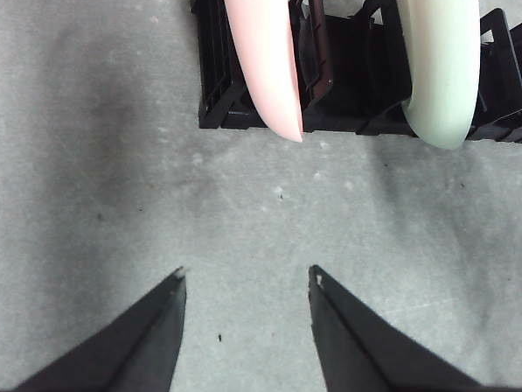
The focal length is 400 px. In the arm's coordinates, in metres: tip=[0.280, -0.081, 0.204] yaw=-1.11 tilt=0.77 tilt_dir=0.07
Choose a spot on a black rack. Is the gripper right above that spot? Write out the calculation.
Black rack: pixel (351, 59)
Spot straight below the gripper: (161, 306)
Gap right in the picture ~ 0.163 m
Gap up in the picture ~ 0.232 m
Picture right, in the arm's axes = (cos(yaw), sin(yaw)) = (cos(-1.11), sin(-1.11)) = (0.445, -0.896)
Picture up, in the arm's axes = (-sin(yaw), cos(yaw)) = (0.896, 0.445)
Move = gap right * picture right + gap up * picture up = 0.163 * (0.445, -0.896) + 0.232 * (0.896, 0.445) = (0.280, -0.043) m
New position = tip + move = (0.280, -0.081) + (0.280, -0.043) = (0.560, -0.124) m
Distance to move = sqrt(0.280**2 + (-0.043)**2) = 0.283 m
Lined up (within 0.02 m)? 0.283 >= 0.02, so no
